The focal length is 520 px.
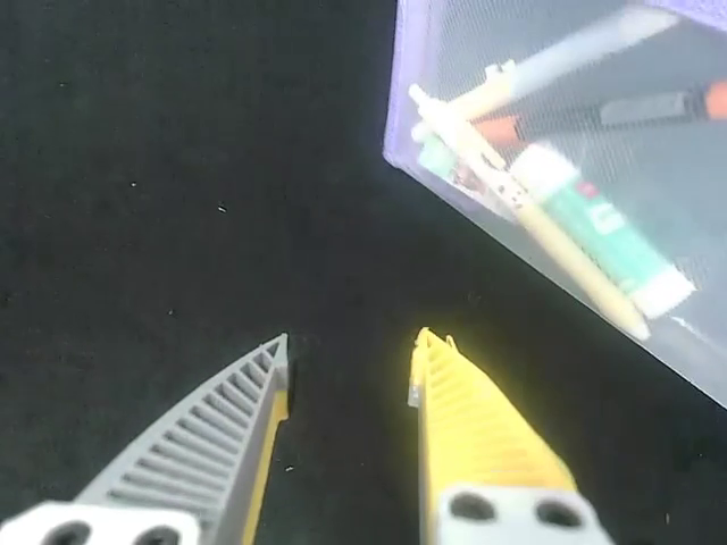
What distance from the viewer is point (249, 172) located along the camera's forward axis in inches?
10.79

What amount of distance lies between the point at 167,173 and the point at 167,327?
3.17 inches

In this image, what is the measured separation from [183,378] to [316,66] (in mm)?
180

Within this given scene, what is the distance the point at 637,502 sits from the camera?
0.292 metres

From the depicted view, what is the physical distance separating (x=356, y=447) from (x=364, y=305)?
0.250ft

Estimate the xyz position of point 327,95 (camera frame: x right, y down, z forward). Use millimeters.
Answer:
(-12, -91, 278)

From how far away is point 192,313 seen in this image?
271mm

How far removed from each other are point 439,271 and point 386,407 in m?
0.079

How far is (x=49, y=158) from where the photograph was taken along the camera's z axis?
26.5 cm

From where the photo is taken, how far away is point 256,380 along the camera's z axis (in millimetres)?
117

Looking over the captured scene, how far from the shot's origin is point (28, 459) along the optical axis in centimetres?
26.3

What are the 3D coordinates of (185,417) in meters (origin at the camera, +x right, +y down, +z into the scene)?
(-0.031, 0.029, 0.098)

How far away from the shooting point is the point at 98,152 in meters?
0.267

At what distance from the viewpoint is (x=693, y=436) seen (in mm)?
294

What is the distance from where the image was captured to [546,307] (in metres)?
0.288

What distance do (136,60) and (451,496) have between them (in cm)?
27.0

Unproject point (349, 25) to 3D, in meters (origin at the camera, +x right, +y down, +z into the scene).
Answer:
(-0.001, -0.130, 0.280)

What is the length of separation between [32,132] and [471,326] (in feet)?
0.825
